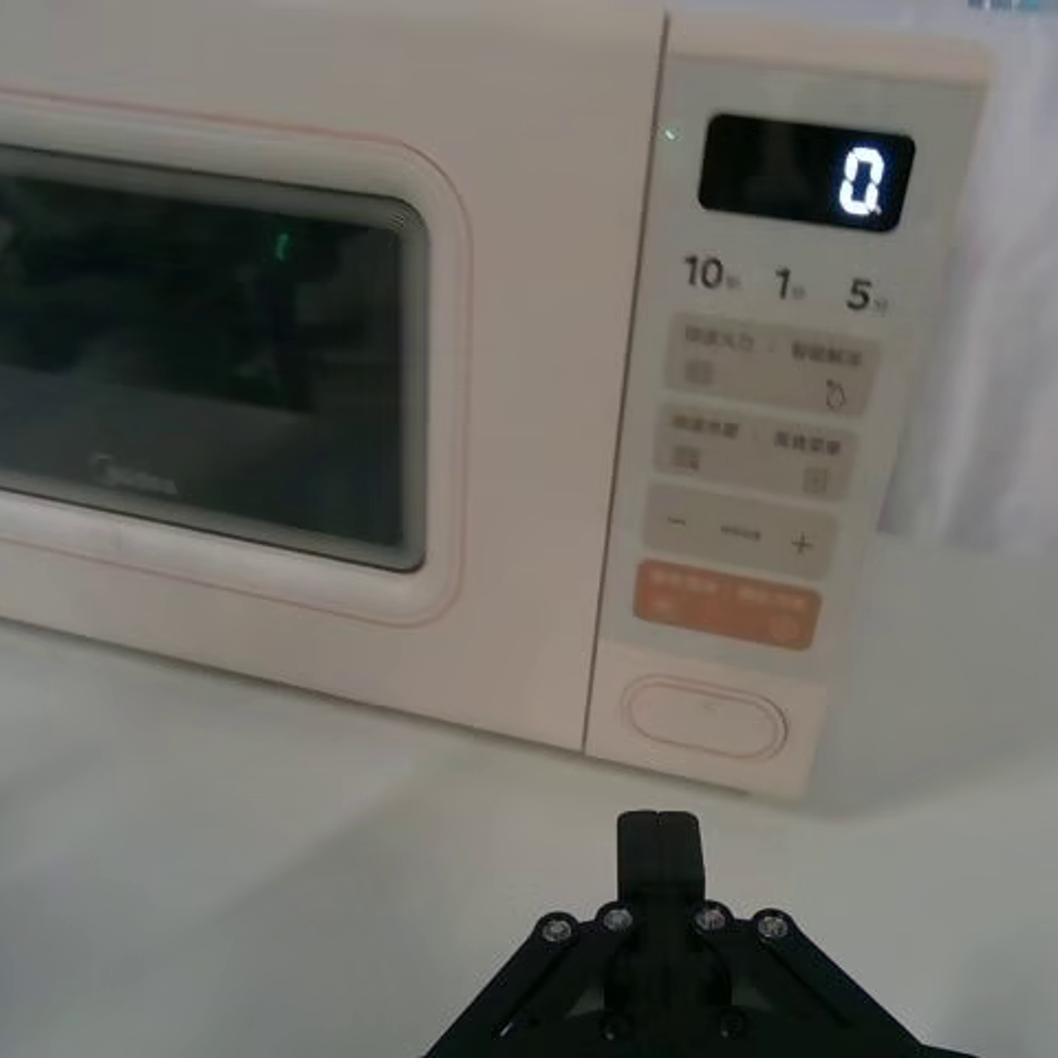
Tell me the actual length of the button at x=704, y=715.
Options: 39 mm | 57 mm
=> 57 mm
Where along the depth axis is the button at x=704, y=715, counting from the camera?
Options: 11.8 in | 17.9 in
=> 11.8 in
